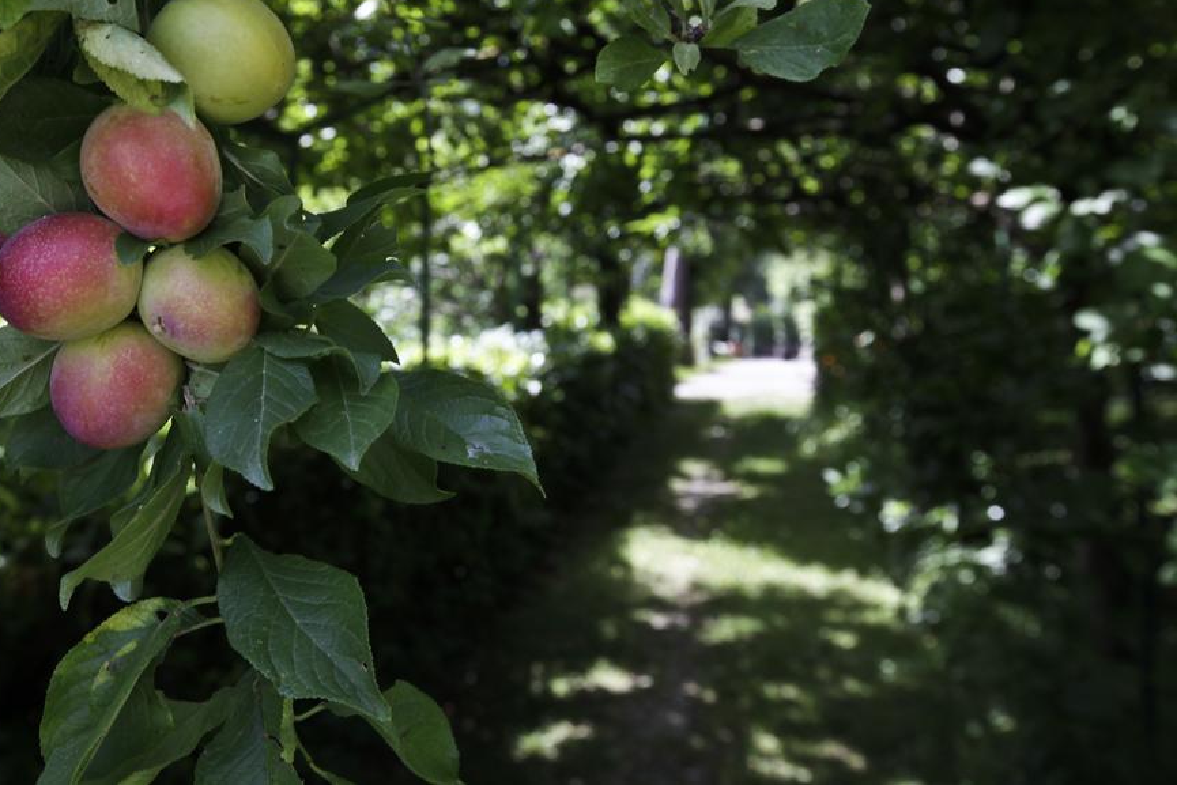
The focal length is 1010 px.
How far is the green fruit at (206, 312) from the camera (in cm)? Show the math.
Endpoints: (137, 305), (260, 305)
Physical span ≈ 8.5 cm
Apparent span = 260 − 137 = 123 px
Distance from the camera = focal length × physical span / apparent span = 1010 × 8.5 / 123 = 69.8 cm
